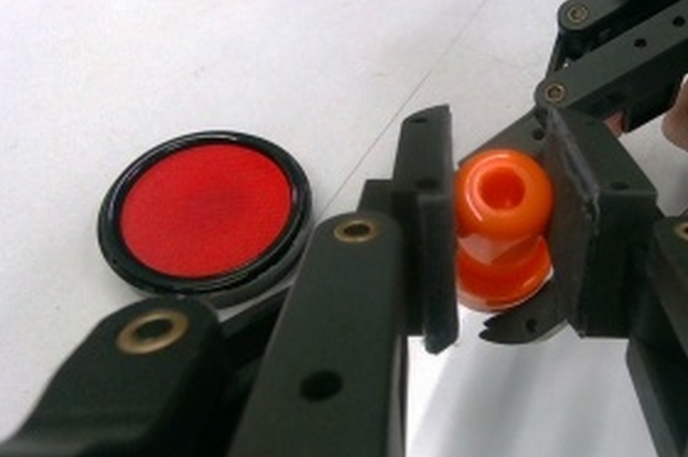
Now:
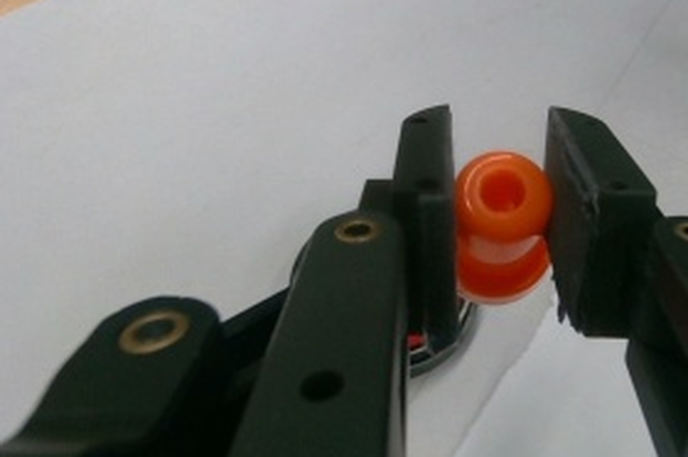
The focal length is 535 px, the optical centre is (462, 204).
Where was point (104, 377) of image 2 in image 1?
on the gripper
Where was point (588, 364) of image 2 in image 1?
hidden
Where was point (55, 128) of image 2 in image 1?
out of view
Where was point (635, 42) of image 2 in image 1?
out of view
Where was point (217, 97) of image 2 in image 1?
[32, 29]
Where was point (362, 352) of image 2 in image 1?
on the gripper
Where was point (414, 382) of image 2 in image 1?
hidden
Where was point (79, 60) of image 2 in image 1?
out of view
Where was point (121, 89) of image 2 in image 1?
out of view
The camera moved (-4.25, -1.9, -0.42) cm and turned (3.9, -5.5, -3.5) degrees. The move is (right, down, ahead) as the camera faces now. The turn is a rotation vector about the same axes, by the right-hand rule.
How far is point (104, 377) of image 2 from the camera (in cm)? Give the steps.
In image 1: it moves with the camera, so can't triangulate
Depth ≈ 5.3 cm
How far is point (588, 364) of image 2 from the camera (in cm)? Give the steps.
In image 1: hidden, so can't triangulate
Depth ≈ 19.5 cm
